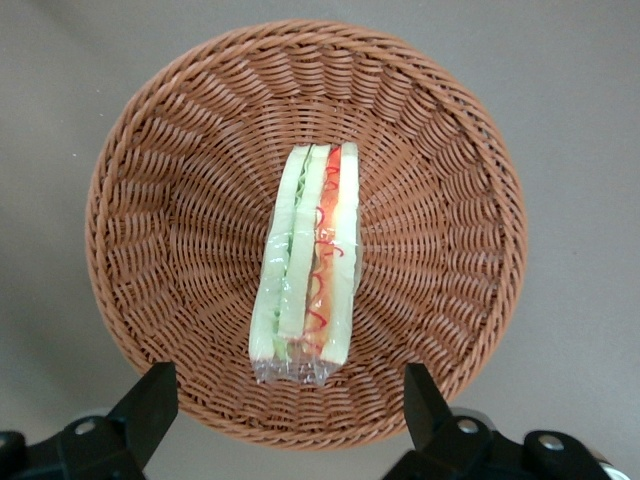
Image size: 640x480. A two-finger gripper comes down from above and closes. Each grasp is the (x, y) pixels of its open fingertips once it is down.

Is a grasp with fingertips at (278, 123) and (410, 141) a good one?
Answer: No

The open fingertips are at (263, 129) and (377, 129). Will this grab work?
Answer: No

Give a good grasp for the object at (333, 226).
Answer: [[246, 296], [367, 290]]

